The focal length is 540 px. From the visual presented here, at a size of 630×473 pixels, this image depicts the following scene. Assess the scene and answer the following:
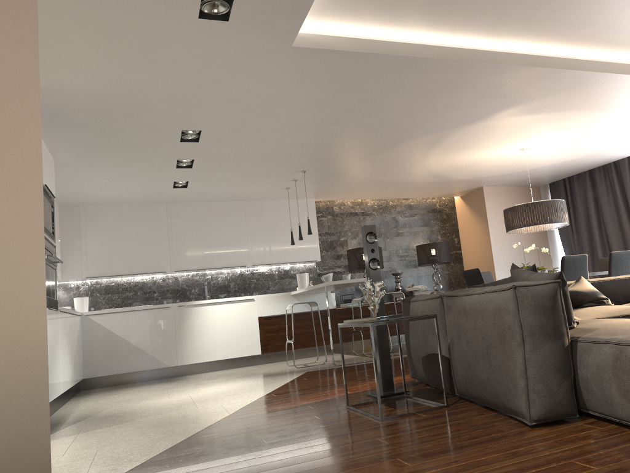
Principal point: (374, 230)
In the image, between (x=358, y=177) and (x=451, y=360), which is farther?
(x=358, y=177)

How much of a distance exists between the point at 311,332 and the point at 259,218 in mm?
1949

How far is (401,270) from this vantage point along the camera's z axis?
31.7 ft

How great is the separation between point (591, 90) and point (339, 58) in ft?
8.92

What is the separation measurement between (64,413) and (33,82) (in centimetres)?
380

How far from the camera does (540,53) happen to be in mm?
4785

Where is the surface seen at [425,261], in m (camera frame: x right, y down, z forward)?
(0.88, 0.52, 9.35)

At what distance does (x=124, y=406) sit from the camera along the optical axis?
500cm

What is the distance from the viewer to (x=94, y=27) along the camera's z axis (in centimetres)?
327

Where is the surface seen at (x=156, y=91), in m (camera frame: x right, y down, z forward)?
(-1.71, -1.09, 4.25)

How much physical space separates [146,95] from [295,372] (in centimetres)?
342

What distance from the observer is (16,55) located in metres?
2.11

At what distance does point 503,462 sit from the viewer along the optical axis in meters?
2.10

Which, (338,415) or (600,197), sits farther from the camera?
(600,197)

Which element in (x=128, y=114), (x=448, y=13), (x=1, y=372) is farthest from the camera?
(x=128, y=114)

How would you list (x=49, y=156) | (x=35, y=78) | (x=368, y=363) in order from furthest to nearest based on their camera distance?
1. (x=368, y=363)
2. (x=49, y=156)
3. (x=35, y=78)

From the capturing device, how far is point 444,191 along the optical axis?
9.55 meters

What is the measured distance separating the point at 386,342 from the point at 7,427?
8.58 ft

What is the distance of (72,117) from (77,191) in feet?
8.60

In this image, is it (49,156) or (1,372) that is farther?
(49,156)

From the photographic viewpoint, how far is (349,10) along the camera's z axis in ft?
12.3

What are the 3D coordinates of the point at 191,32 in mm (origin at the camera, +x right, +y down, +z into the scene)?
(-1168, -1266, 3460)

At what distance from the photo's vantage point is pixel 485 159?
7566mm
